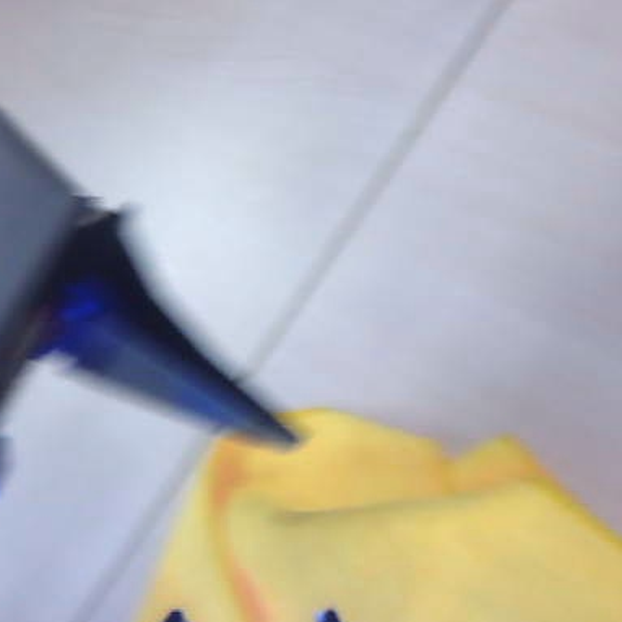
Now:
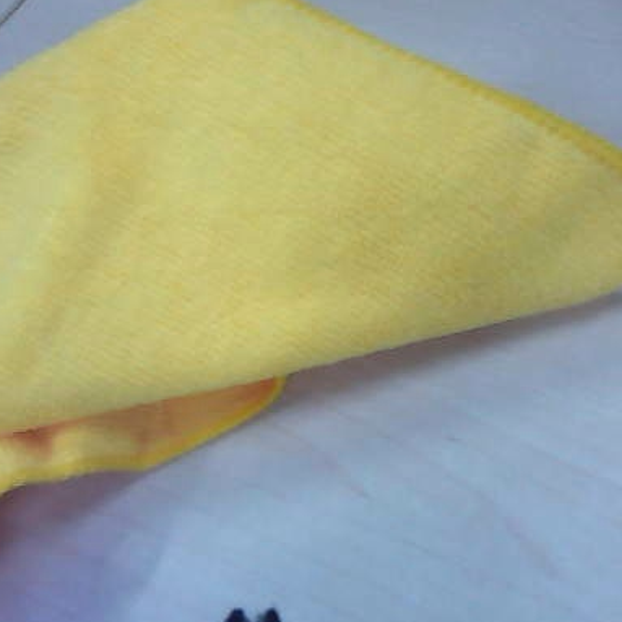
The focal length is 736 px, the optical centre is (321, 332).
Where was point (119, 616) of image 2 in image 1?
out of view
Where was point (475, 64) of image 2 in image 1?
out of view
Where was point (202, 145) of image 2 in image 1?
out of view
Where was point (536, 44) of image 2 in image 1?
out of view
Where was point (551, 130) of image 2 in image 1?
out of view
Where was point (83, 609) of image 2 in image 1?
out of view
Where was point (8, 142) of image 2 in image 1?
[372, 575]
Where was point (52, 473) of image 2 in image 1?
out of view
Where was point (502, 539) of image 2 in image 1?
out of view
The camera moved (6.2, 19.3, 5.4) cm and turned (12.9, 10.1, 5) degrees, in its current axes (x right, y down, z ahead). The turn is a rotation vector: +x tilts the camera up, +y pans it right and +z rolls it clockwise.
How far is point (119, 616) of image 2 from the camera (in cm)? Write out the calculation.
Same point in image 1: out of view, so can't triangulate
Estimated depth ≈ 18.1 cm
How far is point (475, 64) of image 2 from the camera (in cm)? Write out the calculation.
Same point in image 1: out of view, so can't triangulate
Estimated depth ≈ 25.9 cm
